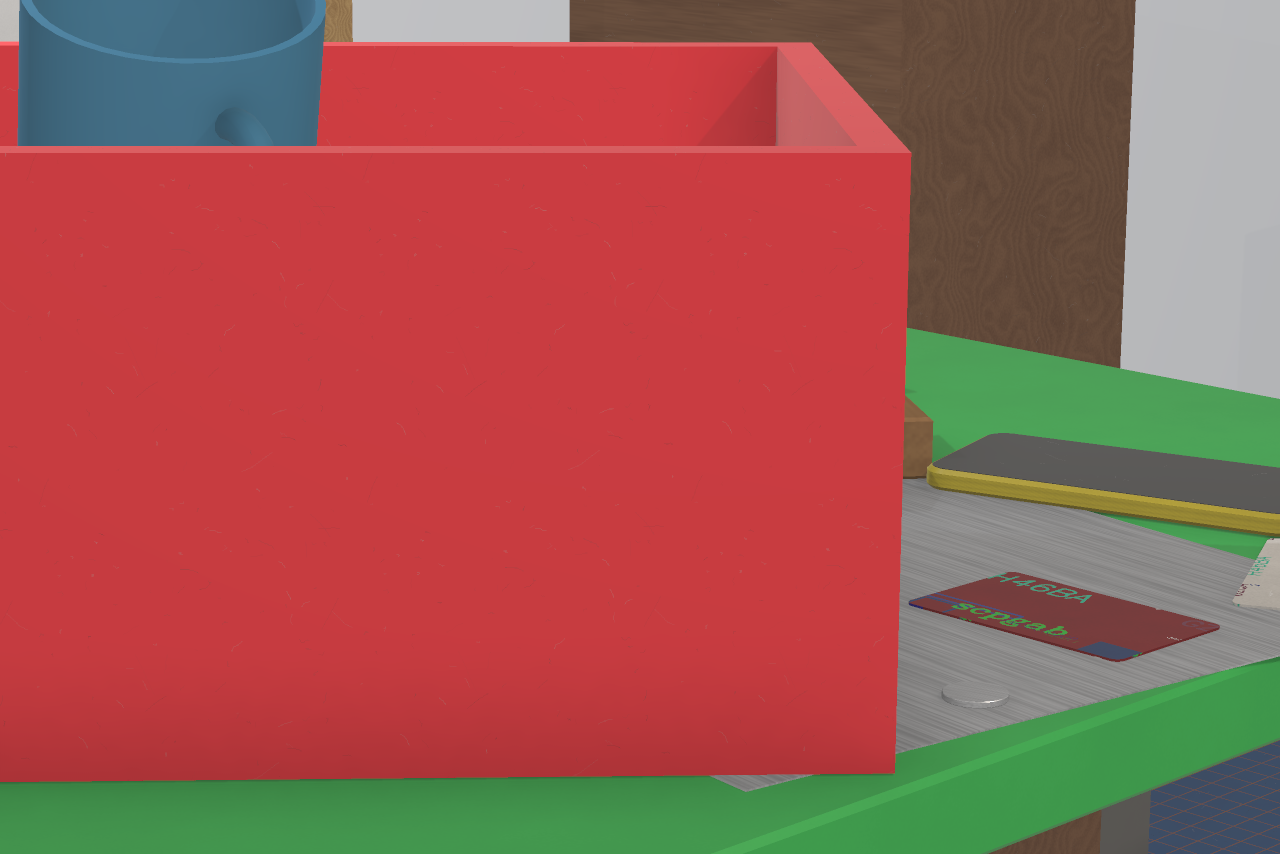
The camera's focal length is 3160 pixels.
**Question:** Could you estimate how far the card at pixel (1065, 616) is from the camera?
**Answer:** 1.004 m.

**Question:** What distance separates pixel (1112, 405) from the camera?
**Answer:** 1.306 m.

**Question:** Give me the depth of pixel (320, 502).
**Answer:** 0.835 m.

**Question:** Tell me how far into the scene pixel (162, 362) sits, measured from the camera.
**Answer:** 0.825 m.

